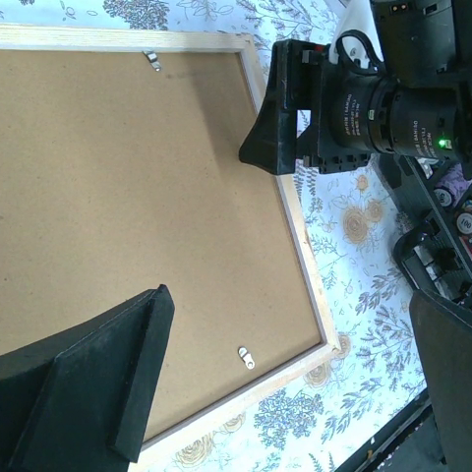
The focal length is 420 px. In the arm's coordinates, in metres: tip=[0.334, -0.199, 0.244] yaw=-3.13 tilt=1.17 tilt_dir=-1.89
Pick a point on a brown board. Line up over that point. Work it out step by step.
Brown board: at (69, 192)
Going straight down, the gripper lands at: (112, 307)
Error right in the picture ~ -0.039 m
Error up in the picture ~ 0.084 m
Picture right, in the arm's axes = (cos(yaw), sin(yaw)) = (cos(-3.13), sin(-3.13)) = (-1.000, -0.012)
Picture up, in the arm's axes = (-sin(yaw), cos(yaw)) = (0.012, -1.000)
Move = error right * picture right + error up * picture up = -0.039 * (-1.000, -0.012) + 0.084 * (0.012, -1.000) = (0.040, -0.084) m
New position = tip + move = (0.334, -0.199) + (0.040, -0.084) = (0.374, -0.283) m
Length of the move = sqrt(0.040**2 + (-0.084)**2) = 0.093 m
Lined up before moving (within 0.02 m)? 0.093 >= 0.02, so no
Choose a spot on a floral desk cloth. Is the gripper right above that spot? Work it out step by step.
Floral desk cloth: at (304, 430)
Going straight down, the gripper lands at: (112, 307)
Error right in the picture ~ 0.197 m
Error up in the picture ~ -0.119 m
Picture right, in the arm's axes = (cos(yaw), sin(yaw)) = (cos(-3.13), sin(-3.13)) = (-1.000, -0.012)
Picture up, in the arm's axes = (-sin(yaw), cos(yaw)) = (0.012, -1.000)
Move = error right * picture right + error up * picture up = 0.197 * (-1.000, -0.012) + (-0.119) * (0.012, -1.000) = (-0.198, 0.117) m
New position = tip + move = (0.334, -0.199) + (-0.198, 0.117) = (0.136, -0.082) m
Length of the move = sqrt((-0.198)**2 + 0.117**2) = 0.230 m
Lined up (within 0.02 m)? 0.230 >= 0.02, so no
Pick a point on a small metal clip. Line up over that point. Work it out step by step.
Small metal clip: at (246, 356)
Going straight down, the gripper lands at: (112, 307)
Error right in the picture ~ 0.125 m
Error up in the picture ~ -0.043 m
Picture right, in the arm's axes = (cos(yaw), sin(yaw)) = (cos(-3.13), sin(-3.13)) = (-1.000, -0.012)
Picture up, in the arm's axes = (-sin(yaw), cos(yaw)) = (0.012, -1.000)
Move = error right * picture right + error up * picture up = 0.125 * (-1.000, -0.012) + (-0.043) * (0.012, -1.000) = (-0.126, 0.041) m
New position = tip + move = (0.334, -0.199) + (-0.126, 0.041) = (0.208, -0.158) m
Length of the move = sqrt((-0.126)**2 + 0.041**2) = 0.133 m
Lined up before moving (within 0.02 m)? 0.133 >= 0.02, so no
